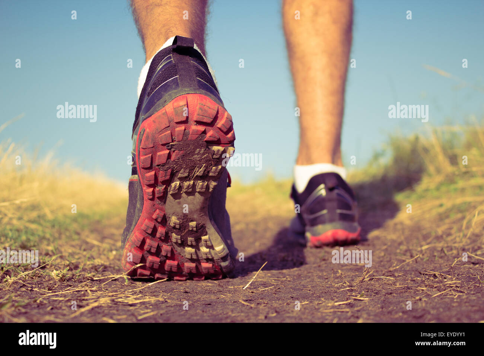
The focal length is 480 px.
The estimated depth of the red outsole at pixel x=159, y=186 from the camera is 17.0 inches.
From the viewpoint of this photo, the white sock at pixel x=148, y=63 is 19.2 inches away.
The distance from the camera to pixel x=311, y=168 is 27.1 inches.
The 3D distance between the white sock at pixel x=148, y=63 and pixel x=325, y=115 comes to 11.8 inches.
